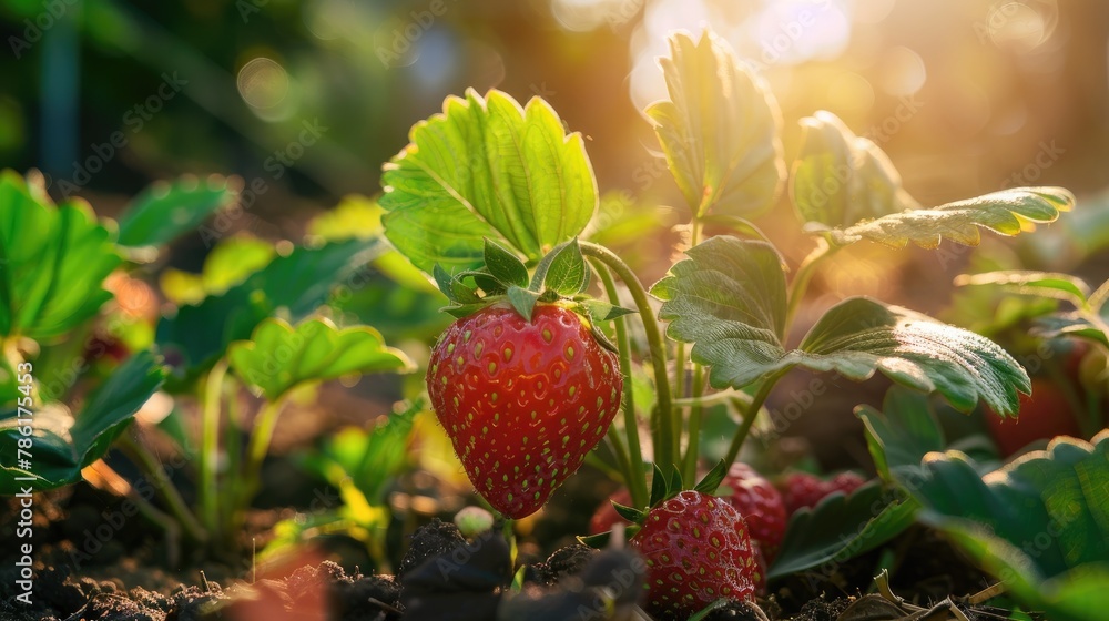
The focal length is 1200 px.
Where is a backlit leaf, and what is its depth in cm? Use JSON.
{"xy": [487, 183], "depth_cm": 24.1}
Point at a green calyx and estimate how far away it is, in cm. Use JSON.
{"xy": [524, 288], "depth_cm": 21.1}
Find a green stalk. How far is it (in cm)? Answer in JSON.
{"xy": [629, 395], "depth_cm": 23.8}
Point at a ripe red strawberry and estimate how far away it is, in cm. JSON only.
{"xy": [522, 399], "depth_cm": 20.8}
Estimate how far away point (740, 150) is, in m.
0.250
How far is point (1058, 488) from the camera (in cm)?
20.7
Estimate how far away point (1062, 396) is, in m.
0.300
